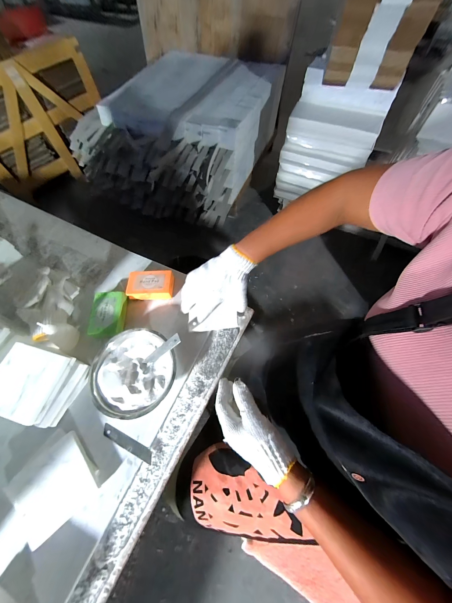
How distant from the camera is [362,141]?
1.073m

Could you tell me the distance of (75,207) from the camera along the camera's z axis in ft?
5.400

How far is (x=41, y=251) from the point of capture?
0.549 meters

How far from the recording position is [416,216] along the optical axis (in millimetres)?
242

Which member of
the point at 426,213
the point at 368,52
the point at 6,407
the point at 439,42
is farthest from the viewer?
the point at 439,42

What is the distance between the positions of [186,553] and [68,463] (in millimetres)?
888

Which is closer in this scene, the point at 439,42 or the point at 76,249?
the point at 76,249

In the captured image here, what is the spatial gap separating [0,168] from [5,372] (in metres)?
1.867

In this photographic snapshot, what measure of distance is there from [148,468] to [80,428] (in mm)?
135

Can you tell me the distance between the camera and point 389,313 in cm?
22.7

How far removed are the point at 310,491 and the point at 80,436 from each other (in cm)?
36.1

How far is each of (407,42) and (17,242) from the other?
4.439ft

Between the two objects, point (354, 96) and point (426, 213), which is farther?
point (354, 96)

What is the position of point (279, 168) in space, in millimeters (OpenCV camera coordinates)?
(341, -839, 1352)

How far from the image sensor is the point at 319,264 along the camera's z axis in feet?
4.692

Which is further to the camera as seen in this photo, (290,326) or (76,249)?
(290,326)

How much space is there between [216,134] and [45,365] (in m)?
1.427

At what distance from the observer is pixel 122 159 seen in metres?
1.383

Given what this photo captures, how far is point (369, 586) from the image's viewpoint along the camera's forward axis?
21.6 centimetres

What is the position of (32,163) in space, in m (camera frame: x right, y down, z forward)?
(-1.427, -1.019, 1.572)

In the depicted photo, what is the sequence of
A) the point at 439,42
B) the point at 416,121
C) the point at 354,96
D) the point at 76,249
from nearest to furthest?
the point at 76,249 < the point at 354,96 < the point at 416,121 < the point at 439,42

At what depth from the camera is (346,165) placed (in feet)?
3.863

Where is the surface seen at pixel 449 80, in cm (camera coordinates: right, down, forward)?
(108.4, -107.0, 103.3)
